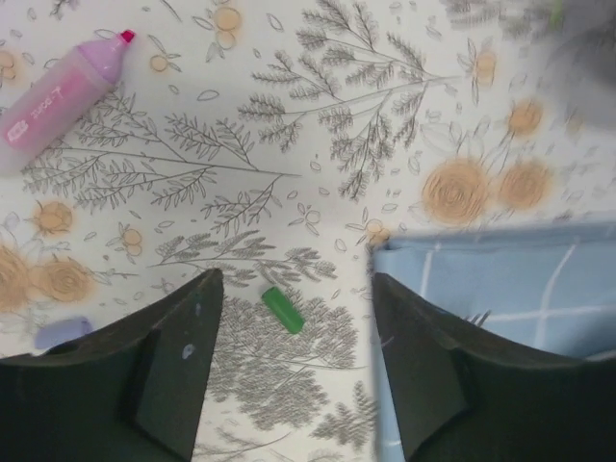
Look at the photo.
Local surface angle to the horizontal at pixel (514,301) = 9°
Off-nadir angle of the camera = 16°
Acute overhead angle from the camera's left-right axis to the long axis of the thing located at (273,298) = 51°
